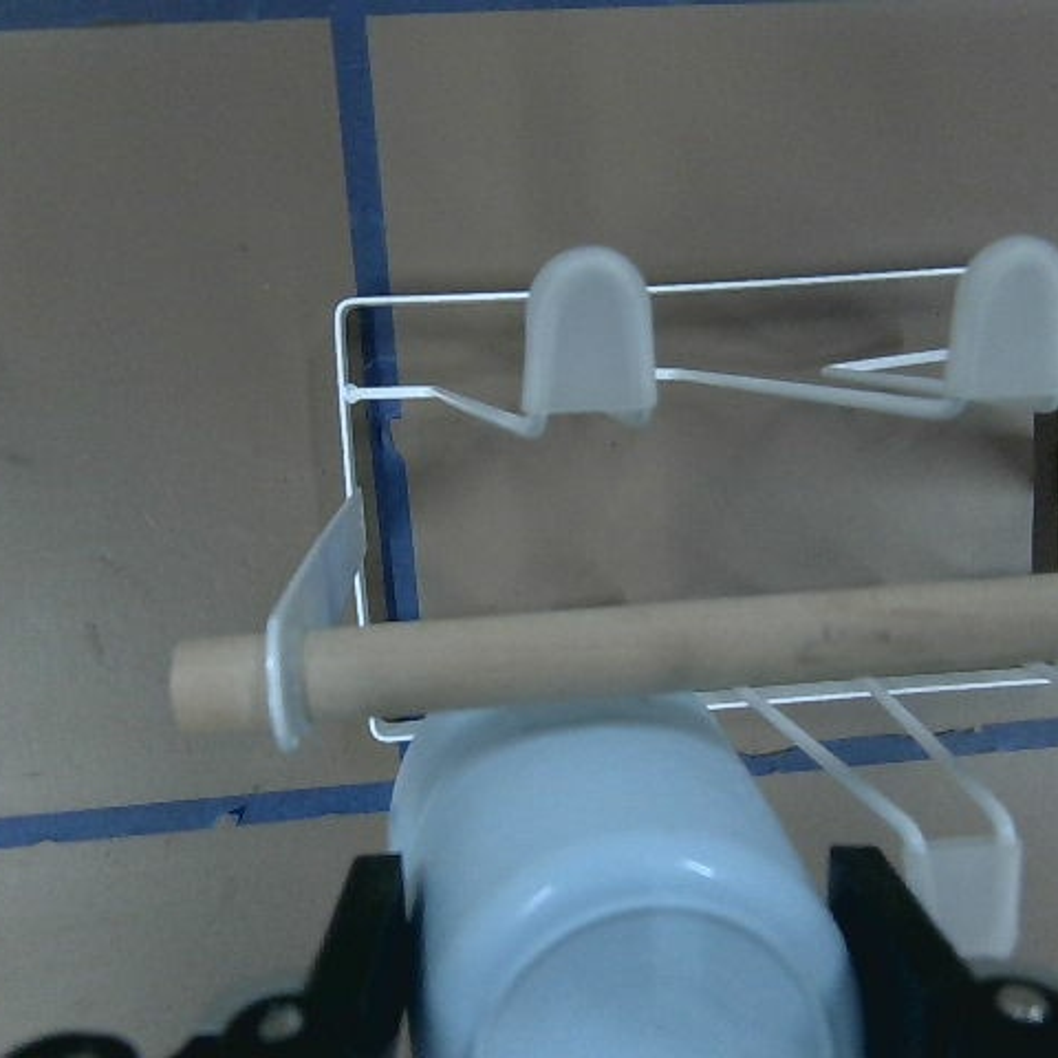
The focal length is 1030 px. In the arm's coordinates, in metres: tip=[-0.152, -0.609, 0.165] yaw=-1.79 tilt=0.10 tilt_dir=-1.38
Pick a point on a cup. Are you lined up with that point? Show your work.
Cup: pixel (600, 884)
Going straight down, the gripper lands at: (613, 898)
Offset right in the image: about -0.006 m
Offset up in the image: about 0.014 m
Image right, in the arm's axes = (cos(yaw), sin(yaw)) = (cos(-1.79), sin(-1.79)) = (-0.217, -0.976)
Image up, in the arm's axes = (-sin(yaw), cos(yaw)) = (0.976, -0.217)
Move = offset right * image right + offset up * image up = -0.006 * (-0.217, -0.976) + 0.014 * (0.976, -0.217) = (0.015, 0.003) m
New position = tip + move = (-0.152, -0.609) + (0.015, 0.003) = (-0.137, -0.606) m
Length of the move = sqrt(0.015^2 + 0.003^2) = 0.015 m
Lined up (within 0.02 m)? 0.015 < 0.02, so yes
